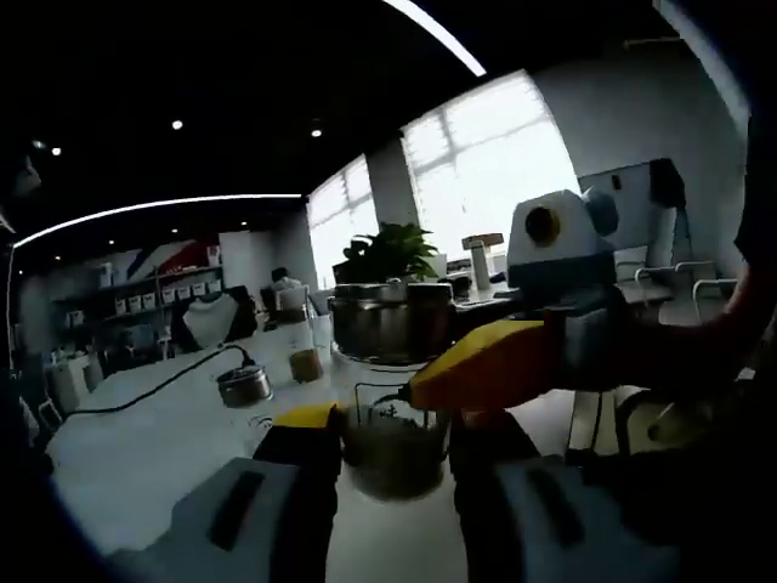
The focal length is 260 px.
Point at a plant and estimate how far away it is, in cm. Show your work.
Position in the image: (384, 255)
Edge pixels: (344, 252), (432, 252)
Size in pixels = 432 - 344 = 88 px
Real size ≈ 37.6 cm
Depth = focal length · real size / size in pixels = 260 · 37.6 / 88 = 111.1 cm
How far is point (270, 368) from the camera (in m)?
0.472
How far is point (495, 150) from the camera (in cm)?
206.7
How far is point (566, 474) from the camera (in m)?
0.045
